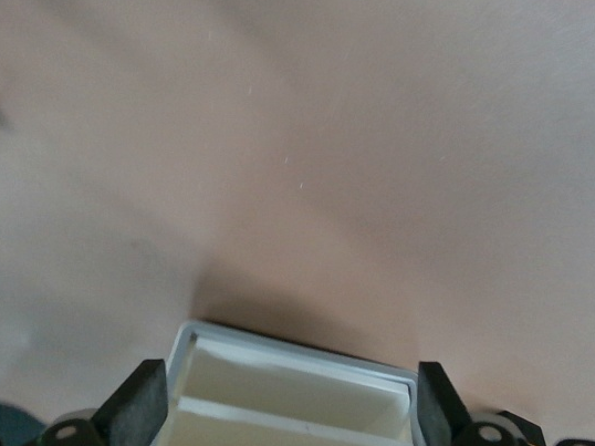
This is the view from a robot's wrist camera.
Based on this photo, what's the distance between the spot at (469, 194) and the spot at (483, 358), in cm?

23.1

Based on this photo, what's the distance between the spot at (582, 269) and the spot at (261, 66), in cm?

31.9

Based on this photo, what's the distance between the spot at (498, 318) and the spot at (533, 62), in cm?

25.8

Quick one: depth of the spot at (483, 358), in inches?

18.2

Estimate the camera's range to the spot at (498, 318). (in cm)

41.7

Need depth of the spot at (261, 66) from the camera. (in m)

0.285

